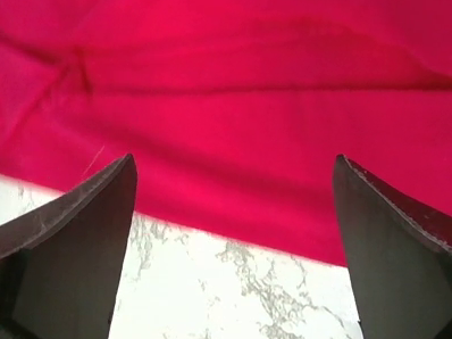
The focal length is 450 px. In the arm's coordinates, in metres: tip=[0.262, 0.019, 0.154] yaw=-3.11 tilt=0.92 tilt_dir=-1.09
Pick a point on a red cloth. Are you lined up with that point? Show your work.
Red cloth: pixel (413, 32)
Spot straight below the gripper: (349, 127)
Error right in the picture: about 0.037 m
Error up in the picture: about 0.054 m
Picture right, in the arm's axes = (cos(yaw), sin(yaw)) = (cos(-3.11), sin(-3.11)) = (-1.000, -0.032)
Picture up, in the arm's axes = (-sin(yaw), cos(yaw)) = (0.032, -1.000)
Move = error right * picture right + error up * picture up = 0.037 * (-1.000, -0.032) + 0.054 * (0.032, -1.000) = (-0.035, -0.055) m
Target = tip + move = (0.262, 0.019) + (-0.035, -0.055) = (0.227, -0.036) m
Length of the move = sqrt((-0.035)^2 + (-0.055)^2) = 0.065 m
Lined up (within 0.02 m)? 0.065 >= 0.02, so no
